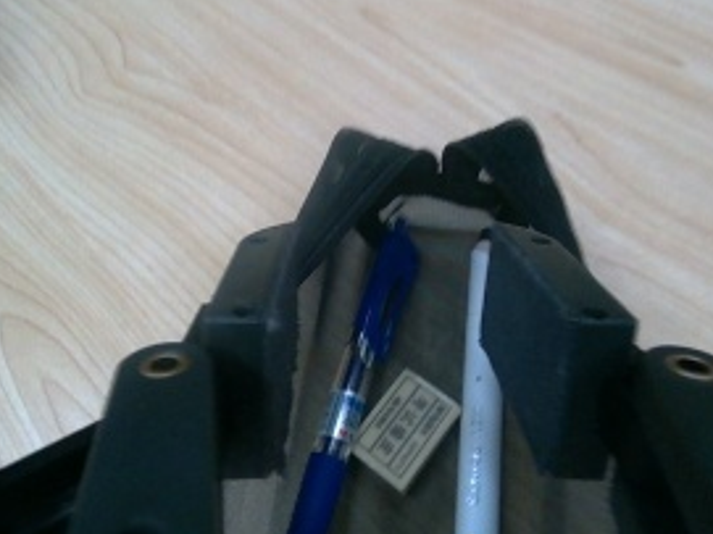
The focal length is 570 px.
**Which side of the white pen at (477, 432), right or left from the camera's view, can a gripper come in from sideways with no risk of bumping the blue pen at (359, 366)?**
Right.

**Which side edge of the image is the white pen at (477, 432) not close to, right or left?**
Left.

